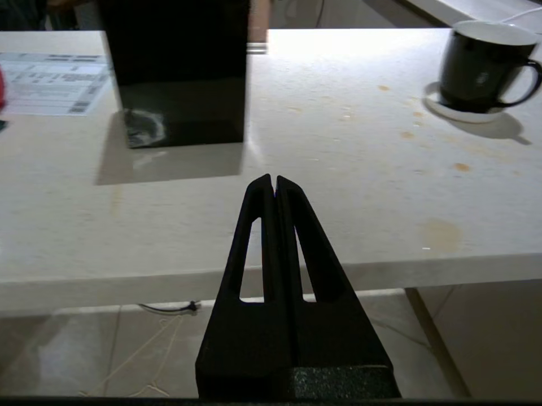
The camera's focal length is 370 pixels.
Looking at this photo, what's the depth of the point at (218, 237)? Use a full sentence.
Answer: The point at (218, 237) has a depth from the camera of 12.4 inches.
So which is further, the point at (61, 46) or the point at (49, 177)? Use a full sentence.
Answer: Comparing the point at (49, 177) and the point at (61, 46), the more distant object is the point at (61, 46).
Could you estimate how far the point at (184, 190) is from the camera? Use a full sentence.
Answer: The point at (184, 190) sits 14.0 inches from the camera.
